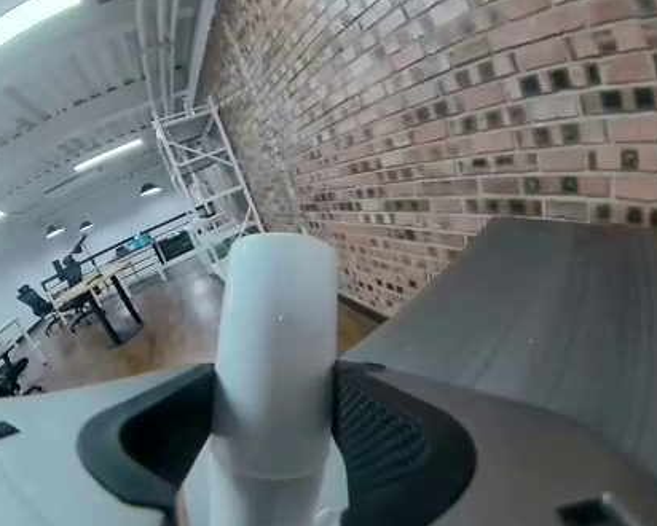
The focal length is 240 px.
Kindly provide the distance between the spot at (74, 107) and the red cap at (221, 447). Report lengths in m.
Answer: not in view
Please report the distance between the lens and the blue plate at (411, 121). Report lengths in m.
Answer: no blue plate in this image
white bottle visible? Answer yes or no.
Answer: yes
